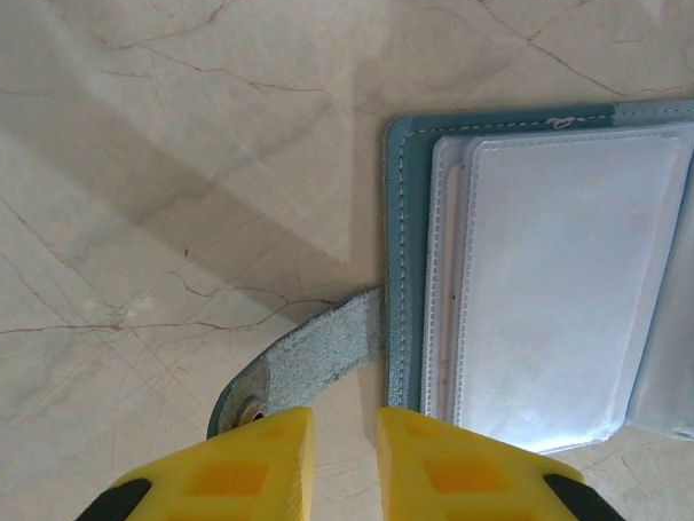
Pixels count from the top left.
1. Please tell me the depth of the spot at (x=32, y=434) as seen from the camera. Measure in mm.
109 mm
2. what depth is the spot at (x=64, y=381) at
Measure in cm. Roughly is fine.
11 cm
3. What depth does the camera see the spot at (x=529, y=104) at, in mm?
106 mm
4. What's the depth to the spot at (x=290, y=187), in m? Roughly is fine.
0.10 m
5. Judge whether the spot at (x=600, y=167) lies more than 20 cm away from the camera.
Nope
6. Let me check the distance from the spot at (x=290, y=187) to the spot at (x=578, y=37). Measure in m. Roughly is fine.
0.07 m
